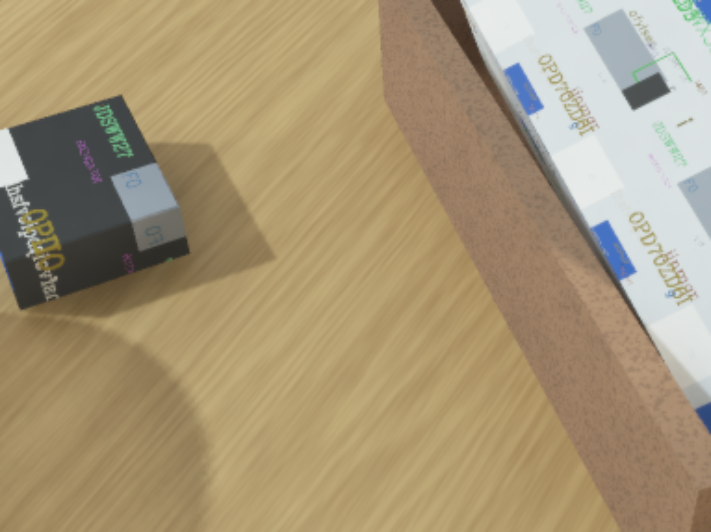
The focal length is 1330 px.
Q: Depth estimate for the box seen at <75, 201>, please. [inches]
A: About 22.0 in from the camera.
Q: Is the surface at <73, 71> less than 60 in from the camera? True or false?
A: true
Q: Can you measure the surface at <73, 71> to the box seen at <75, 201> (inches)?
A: 5.3 in or so.
